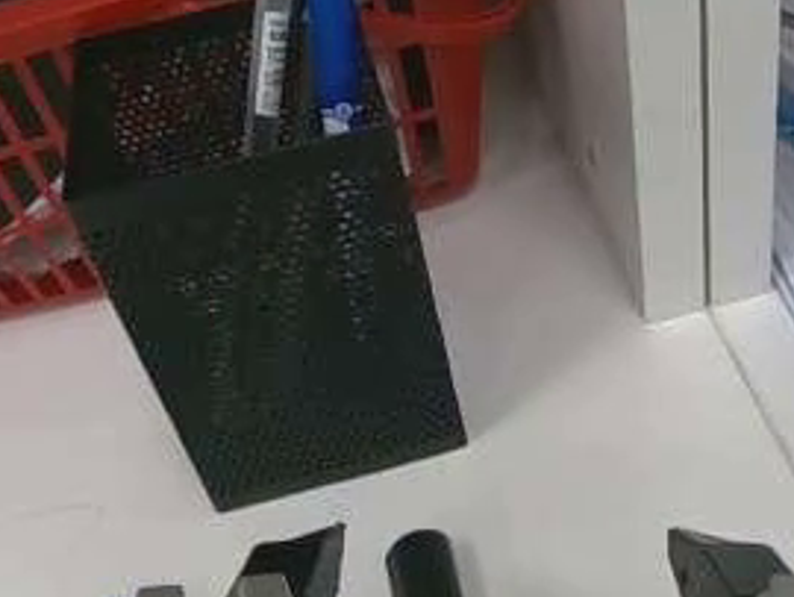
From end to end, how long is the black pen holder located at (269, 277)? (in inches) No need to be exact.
5 inches

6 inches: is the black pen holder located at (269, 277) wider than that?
no

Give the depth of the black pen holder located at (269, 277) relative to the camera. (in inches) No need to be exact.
10 inches

